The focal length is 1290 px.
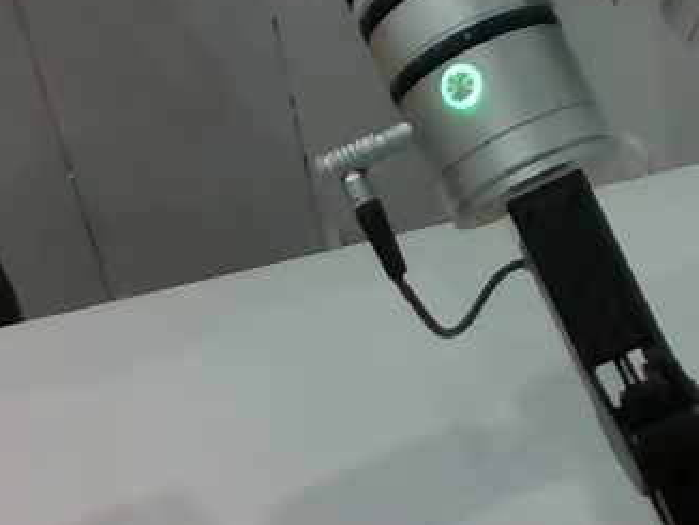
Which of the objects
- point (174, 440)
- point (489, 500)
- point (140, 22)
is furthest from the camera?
point (140, 22)

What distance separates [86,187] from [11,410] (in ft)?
4.642

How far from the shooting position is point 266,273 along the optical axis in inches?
30.33

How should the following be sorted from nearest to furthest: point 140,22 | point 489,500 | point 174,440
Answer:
1. point 489,500
2. point 174,440
3. point 140,22

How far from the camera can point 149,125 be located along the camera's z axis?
2.016m

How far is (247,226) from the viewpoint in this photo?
2.113 m

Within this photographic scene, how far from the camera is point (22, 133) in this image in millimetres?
2008

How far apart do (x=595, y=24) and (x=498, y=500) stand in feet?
3.938

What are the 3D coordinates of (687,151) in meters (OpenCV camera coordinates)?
(0.383, -0.128, 1.451)

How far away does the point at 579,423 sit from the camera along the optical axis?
57.6 centimetres

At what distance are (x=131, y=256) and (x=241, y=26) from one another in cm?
41.4

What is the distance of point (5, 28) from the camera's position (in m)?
1.932

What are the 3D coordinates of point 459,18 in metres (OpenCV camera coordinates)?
(0.029, -0.064, 0.338)

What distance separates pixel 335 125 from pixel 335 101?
0.040 meters

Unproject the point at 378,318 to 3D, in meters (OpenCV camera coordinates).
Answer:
(0.015, 0.030, 0.698)

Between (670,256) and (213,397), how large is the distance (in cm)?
26.1

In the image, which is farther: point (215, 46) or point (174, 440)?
point (215, 46)

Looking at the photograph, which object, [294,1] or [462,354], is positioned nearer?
[462,354]

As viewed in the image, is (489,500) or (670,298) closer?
(489,500)

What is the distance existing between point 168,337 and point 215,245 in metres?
1.411

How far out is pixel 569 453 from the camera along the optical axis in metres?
0.557

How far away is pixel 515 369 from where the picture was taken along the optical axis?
62.7 cm

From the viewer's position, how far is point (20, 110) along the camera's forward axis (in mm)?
1989
